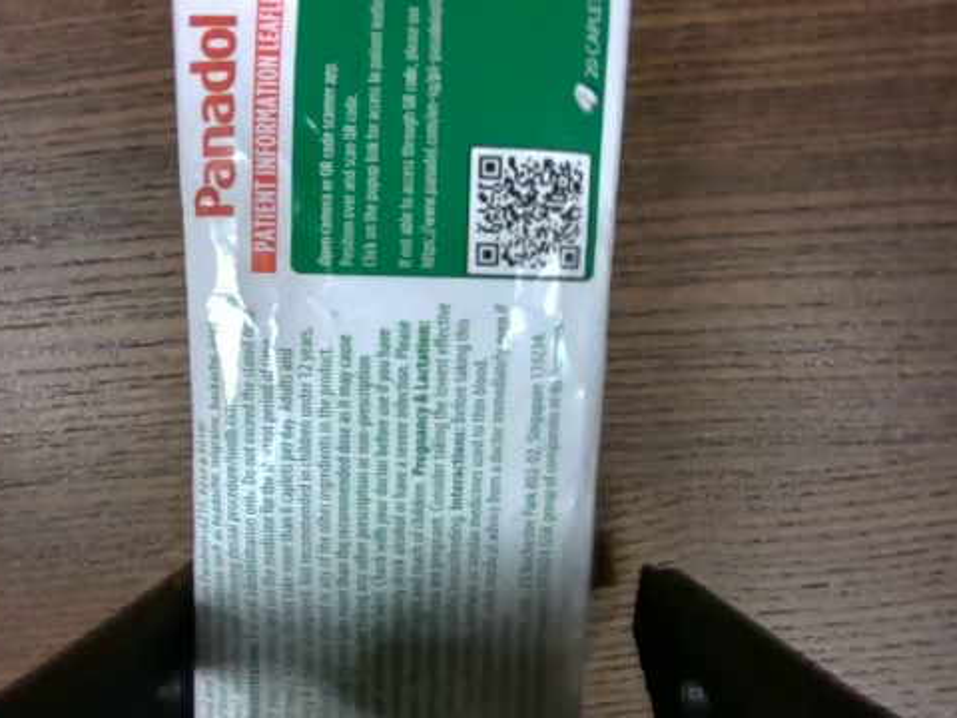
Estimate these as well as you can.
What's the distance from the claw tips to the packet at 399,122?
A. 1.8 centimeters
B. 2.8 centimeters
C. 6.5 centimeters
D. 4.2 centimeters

C. 6.5 centimeters

